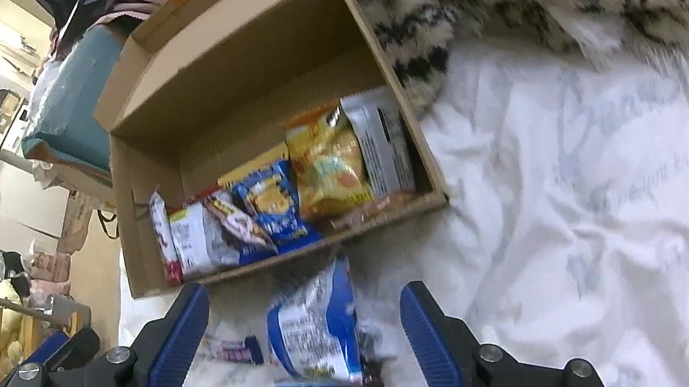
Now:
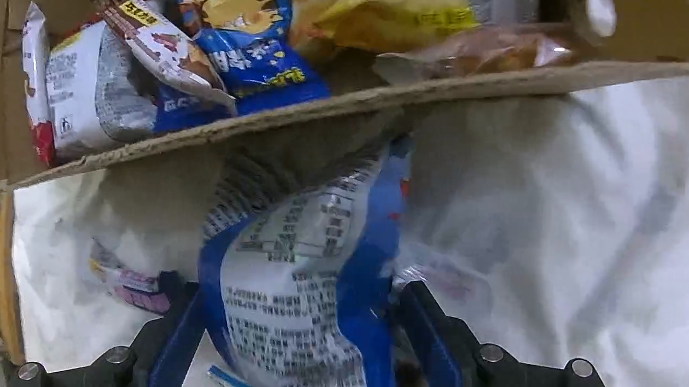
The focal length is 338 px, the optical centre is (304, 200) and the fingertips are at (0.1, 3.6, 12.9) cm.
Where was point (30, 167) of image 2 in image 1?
[161, 285]
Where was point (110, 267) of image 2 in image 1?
[214, 339]
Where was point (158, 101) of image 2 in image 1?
[239, 248]
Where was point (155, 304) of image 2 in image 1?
[243, 355]
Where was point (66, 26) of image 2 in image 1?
[173, 203]
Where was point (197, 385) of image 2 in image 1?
out of view
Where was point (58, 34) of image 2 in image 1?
[170, 208]
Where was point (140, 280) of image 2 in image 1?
[233, 343]
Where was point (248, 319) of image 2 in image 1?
[291, 331]
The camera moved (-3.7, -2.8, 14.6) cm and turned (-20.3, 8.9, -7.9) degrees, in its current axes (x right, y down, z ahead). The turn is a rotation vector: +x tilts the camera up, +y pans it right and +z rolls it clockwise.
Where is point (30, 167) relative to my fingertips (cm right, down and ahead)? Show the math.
In image 1: (161, 285)
Lens distortion: too large to triangulate
Depth: about 14.7 cm
Right of the camera: about -15.8 cm
Down from the camera: about -1.9 cm
Offset = (right, down, depth) - fingertips = (-15.8, -1.9, 14.7) - (0.1, 3.6, 12.9) = (-15.9, -5.5, 1.8) cm
Between the fingers? no
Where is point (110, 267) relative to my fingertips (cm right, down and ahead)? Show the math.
In image 1: (214, 339)
Lens distortion: too large to triangulate
Depth: about 16.8 cm
Right of the camera: about -11.1 cm
Down from the camera: about 3.8 cm
Offset = (right, down, depth) - fingertips = (-11.1, 3.8, 16.8) - (0.1, 3.6, 12.9) = (-11.2, 0.2, 3.9) cm
Between the fingers? no
